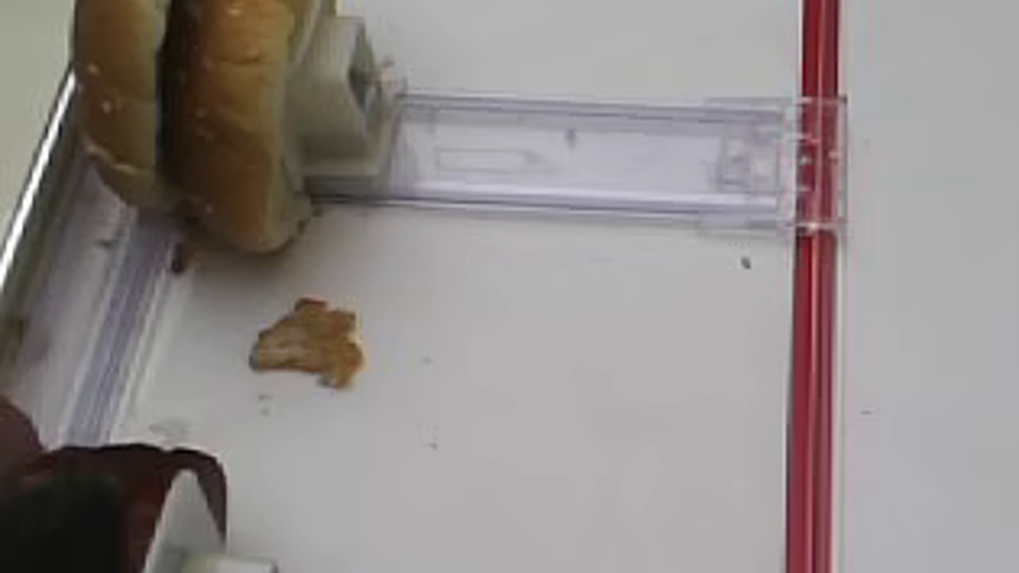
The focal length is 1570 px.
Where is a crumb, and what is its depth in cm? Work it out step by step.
Position in the image: (318, 338)
Endpoints: (265, 330), (360, 351)
Apparent span = √((360 − 265)² + (351 − 330)²) = 97 px
True span ≈ 2.4 cm
Depth = focal length × true span / apparent span = 1570 × 2.4 / 97 = 38.8 cm
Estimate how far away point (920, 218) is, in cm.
39.2
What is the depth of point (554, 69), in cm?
41.9
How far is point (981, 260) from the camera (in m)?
0.38
